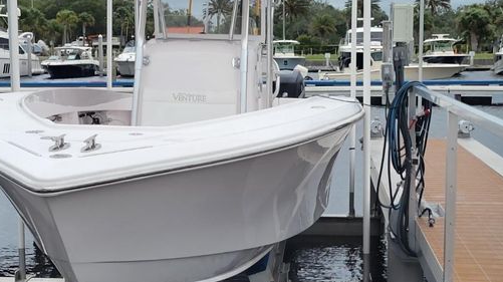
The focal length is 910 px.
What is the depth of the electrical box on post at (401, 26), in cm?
714.1
